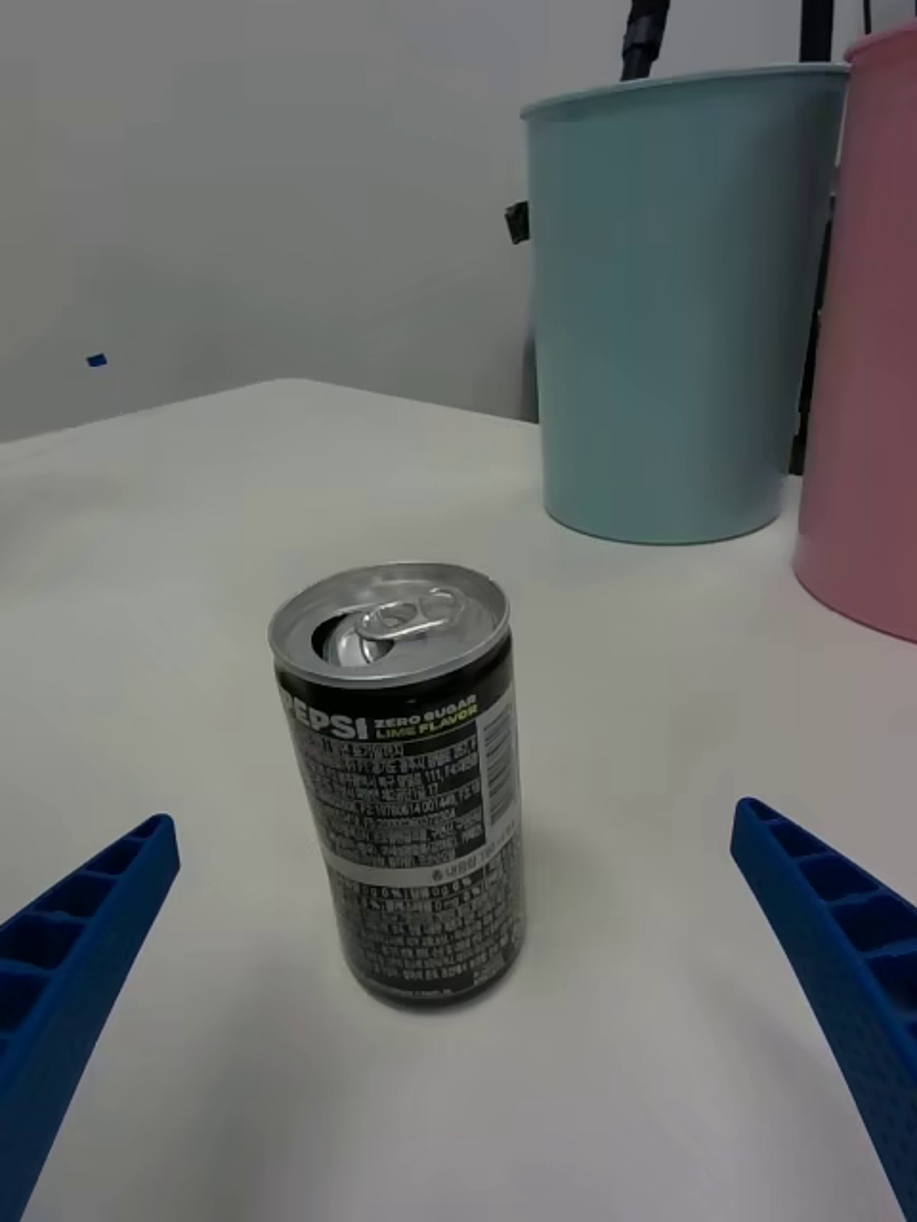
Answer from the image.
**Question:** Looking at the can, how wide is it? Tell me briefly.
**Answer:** 2 in or so.

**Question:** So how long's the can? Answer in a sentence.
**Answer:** I make the can about 4 in.

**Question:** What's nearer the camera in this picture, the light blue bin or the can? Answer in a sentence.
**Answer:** It looks like the can is nearer.

